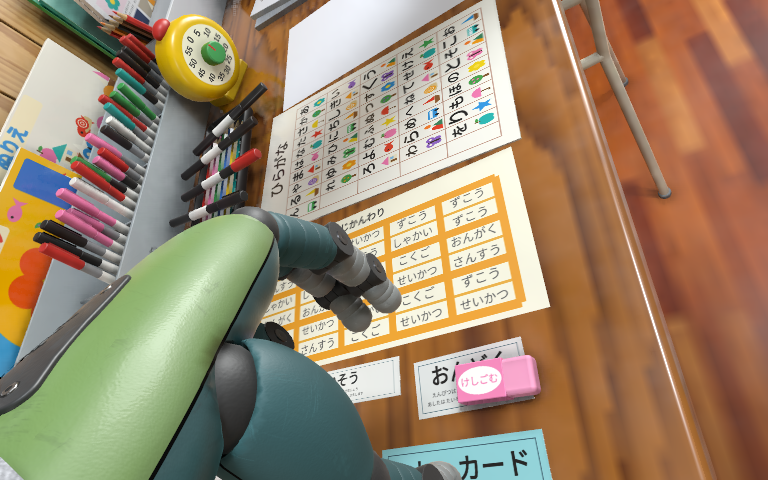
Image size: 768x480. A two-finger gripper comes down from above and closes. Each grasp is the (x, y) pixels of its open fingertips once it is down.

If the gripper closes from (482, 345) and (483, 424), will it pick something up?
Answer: Yes

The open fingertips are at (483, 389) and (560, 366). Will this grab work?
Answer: No

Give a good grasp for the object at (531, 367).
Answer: [[495, 344], [505, 421]]

